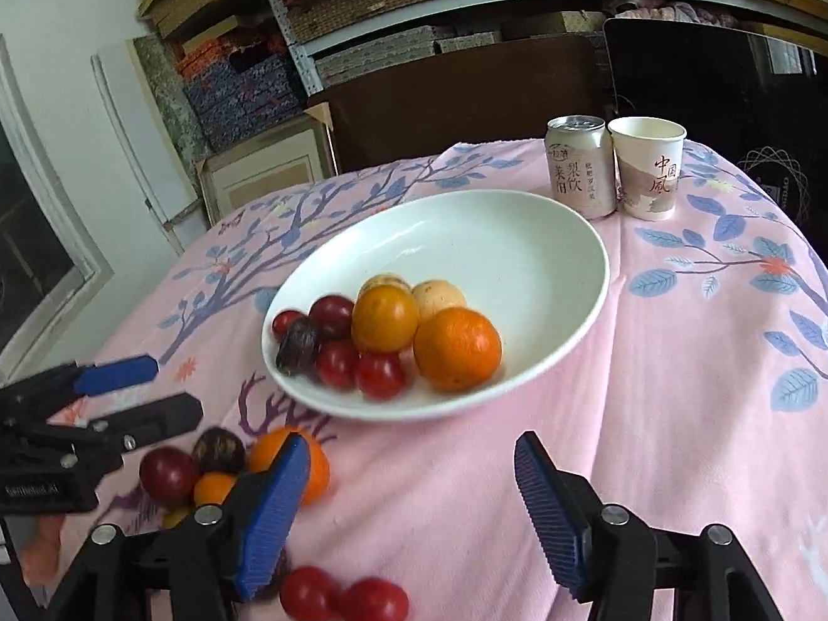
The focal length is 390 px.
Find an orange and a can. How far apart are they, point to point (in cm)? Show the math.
Orange: at (458, 347), depth ≈ 19.1 cm
Can: at (576, 143), depth ≈ 27.3 cm
Difference in the image plane ≈ 20.4 cm
Depth difference = 27.3 - 19.1 = 8.2 cm
Straight-line distance = √(difference in the image plane² + depth difference²) = √(20.4² + 8.2²) = 22.0 cm
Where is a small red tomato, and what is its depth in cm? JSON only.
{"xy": [374, 605], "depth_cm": 13.0}
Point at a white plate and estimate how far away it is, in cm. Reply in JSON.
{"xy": [524, 259], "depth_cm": 29.3}
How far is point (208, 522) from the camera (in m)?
0.070
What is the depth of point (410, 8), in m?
0.789
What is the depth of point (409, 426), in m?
0.219
